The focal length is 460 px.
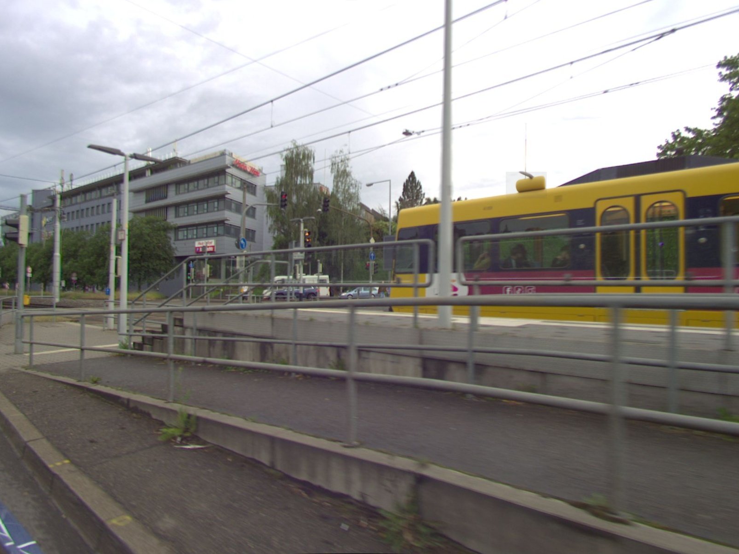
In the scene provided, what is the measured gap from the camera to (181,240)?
7030 centimetres

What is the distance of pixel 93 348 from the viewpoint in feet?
32.6

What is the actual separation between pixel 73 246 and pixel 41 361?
7003 centimetres

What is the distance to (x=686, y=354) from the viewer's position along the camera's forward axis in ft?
10.2

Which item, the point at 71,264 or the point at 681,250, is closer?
the point at 681,250

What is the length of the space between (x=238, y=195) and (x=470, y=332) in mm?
66669

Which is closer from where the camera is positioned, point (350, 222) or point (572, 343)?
point (572, 343)

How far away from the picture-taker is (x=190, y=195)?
68.6 m

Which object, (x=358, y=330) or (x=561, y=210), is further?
(x=561, y=210)

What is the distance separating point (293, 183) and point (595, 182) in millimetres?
50204

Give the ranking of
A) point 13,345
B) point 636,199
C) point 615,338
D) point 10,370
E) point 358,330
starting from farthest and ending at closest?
1. point 13,345
2. point 636,199
3. point 10,370
4. point 358,330
5. point 615,338

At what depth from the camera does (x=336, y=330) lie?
17.6 feet

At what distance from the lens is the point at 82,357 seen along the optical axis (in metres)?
8.89

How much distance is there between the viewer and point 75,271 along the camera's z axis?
5996 cm

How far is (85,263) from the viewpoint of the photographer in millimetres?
59877

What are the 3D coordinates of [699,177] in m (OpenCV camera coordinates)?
(5.57, -1.65, 7.99)

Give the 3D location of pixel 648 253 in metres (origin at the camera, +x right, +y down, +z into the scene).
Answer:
(5.01, -0.41, 8.47)

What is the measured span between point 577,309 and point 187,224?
6814 cm

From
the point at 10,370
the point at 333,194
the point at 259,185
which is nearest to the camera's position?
the point at 10,370

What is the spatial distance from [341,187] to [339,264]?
371 inches

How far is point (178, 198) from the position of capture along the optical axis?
70.8 m

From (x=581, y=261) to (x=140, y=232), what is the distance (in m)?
57.0

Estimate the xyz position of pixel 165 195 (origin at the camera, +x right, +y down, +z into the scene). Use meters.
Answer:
(-33.03, -12.73, 73.39)
